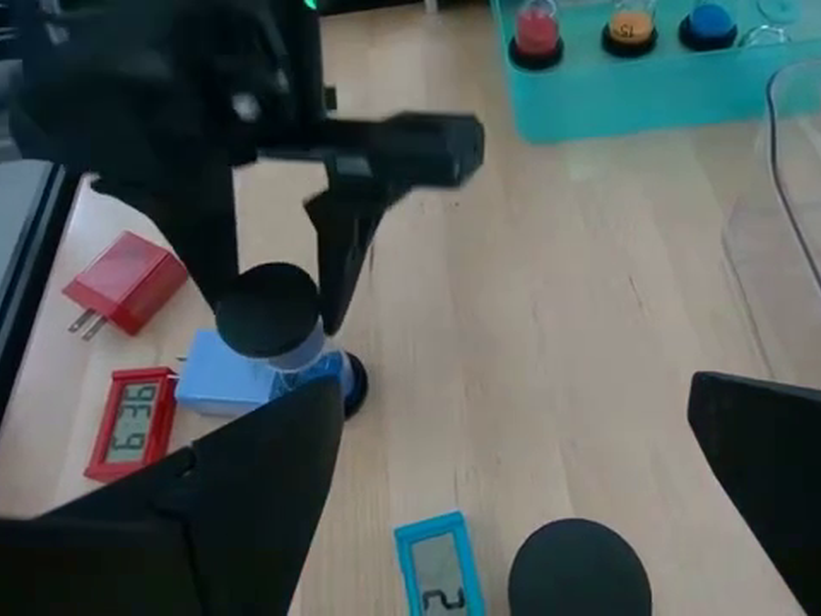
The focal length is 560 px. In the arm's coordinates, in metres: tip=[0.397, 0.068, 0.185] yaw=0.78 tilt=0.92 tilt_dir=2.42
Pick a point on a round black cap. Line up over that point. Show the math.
Round black cap: pixel (578, 575)
Where the gripper would land: (531, 552)
Offset right in the picture ≈ 0.016 m
Offset up in the picture ≈ -0.021 m
Picture right, in the arm's axes = (cos(yaw), sin(yaw)) = (cos(0.78), sin(0.78)) = (0.711, 0.703)
Picture up, in the arm's axes = (-sin(yaw), cos(yaw)) = (-0.703, 0.711)
Move = offset right · picture right + offset up · picture up = 0.016 · (0.711, 0.703) + (-0.021) · (-0.703, 0.711) = (0.026, -0.004) m
Target = tip + move = (0.397, 0.068) + (0.026, -0.004) = (0.423, 0.064) m
Length of the move = √(0.026² + (-0.004)²) = 0.026 m
Lined up before moving (within 0.02 m)? 0.026 ≥ 0.02, so no
